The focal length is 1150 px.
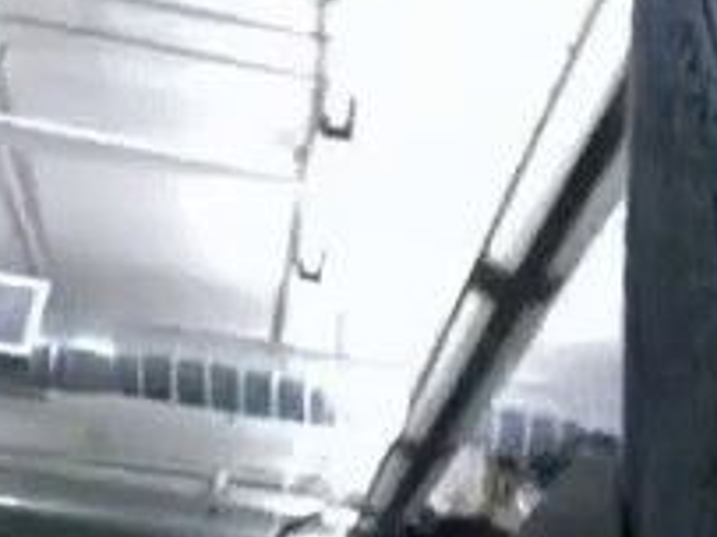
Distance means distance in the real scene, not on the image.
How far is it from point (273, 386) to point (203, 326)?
356mm

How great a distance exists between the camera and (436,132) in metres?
3.314

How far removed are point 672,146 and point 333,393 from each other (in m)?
4.482

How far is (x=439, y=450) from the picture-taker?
10.665ft

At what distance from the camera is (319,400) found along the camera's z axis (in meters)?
4.536

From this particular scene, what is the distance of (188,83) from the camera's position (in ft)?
10.873

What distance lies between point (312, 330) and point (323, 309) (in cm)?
17.5

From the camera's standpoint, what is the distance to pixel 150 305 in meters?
4.442

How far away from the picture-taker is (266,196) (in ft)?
12.229

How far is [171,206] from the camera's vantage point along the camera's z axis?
12.593 ft

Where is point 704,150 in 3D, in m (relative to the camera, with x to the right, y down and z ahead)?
(0.027, -0.009, 0.087)

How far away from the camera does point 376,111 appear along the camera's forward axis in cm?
327.7

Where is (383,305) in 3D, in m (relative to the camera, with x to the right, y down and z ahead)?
(0.108, 0.140, 4.253)

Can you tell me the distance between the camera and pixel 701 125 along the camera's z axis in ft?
0.290

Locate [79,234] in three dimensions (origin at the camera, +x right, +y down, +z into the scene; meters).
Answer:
(-0.924, -0.109, 4.053)
